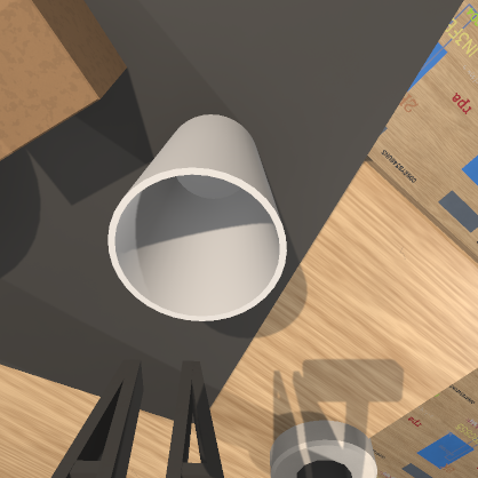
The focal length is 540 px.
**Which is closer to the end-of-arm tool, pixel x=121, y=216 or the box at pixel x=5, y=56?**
Pixel x=121, y=216

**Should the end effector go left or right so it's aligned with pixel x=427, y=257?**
Right

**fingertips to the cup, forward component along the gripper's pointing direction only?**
18.6 cm

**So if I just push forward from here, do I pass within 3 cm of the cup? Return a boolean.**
False

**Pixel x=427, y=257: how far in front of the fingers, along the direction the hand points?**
22.1 cm

